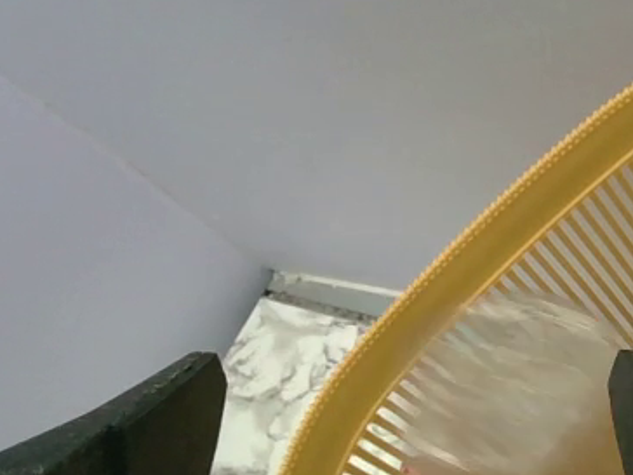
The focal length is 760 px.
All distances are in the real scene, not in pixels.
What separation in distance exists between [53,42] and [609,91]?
1.489ft

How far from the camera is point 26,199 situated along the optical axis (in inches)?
30.73

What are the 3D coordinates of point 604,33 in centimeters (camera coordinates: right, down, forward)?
(10.6, -7.5, 26.6)

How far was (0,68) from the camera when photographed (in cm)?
74.7

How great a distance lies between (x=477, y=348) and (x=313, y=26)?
0.196 meters

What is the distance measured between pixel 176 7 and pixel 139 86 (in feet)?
0.515

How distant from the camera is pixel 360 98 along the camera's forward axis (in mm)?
416

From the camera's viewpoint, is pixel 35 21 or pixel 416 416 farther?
pixel 35 21

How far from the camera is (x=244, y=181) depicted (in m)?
0.666

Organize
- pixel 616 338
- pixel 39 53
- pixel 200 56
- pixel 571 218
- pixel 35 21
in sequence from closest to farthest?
pixel 571 218 < pixel 616 338 < pixel 200 56 < pixel 35 21 < pixel 39 53

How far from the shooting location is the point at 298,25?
0.386 metres

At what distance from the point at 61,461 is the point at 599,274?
0.205m

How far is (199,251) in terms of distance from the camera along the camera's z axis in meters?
0.885

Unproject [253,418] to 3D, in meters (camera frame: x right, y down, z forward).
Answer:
(-0.059, 0.180, 0.761)

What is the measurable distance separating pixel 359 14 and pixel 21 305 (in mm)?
555

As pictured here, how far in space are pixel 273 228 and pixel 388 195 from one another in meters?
0.258

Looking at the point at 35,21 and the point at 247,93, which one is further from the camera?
the point at 35,21

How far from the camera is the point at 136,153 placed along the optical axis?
2.572ft

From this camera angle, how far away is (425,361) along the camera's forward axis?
0.248 metres

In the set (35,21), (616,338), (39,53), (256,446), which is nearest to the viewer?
(616,338)

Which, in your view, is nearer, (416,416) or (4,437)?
(416,416)

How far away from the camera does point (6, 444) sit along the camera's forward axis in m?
0.782

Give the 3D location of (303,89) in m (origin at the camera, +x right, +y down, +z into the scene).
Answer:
(-0.005, -0.085, 0.445)
